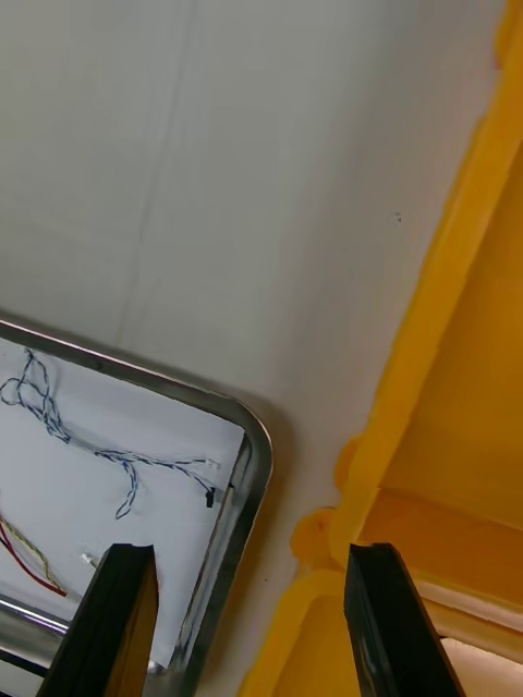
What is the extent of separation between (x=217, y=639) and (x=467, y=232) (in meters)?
0.322

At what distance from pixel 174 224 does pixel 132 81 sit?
3.21 inches

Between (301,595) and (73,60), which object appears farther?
(73,60)

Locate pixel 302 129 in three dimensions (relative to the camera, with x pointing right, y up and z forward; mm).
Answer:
(27, 120, 233)

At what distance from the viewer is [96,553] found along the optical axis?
31.5 centimetres

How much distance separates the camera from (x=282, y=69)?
0.228m

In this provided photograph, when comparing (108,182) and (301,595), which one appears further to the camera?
(108,182)

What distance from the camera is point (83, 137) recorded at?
0.822 feet

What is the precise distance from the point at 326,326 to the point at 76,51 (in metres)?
0.211

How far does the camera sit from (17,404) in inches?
11.67

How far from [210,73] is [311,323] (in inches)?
5.89

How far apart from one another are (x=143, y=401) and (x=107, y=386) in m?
0.026

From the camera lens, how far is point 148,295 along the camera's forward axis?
26.7cm

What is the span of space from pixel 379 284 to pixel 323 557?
0.518 ft

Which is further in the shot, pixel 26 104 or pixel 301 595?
pixel 26 104

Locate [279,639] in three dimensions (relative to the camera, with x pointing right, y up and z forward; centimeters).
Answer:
(1.5, -15.7, 22.8)

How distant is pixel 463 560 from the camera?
225 millimetres

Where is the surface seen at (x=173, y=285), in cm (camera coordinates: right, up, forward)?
(-4.8, 3.8, 26.3)

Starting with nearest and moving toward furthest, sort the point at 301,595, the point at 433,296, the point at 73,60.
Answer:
the point at 433,296 → the point at 301,595 → the point at 73,60

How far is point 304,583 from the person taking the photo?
0.717ft

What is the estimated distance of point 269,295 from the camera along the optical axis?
0.842ft

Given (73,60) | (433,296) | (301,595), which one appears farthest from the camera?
(73,60)

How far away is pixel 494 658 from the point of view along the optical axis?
28.7 centimetres
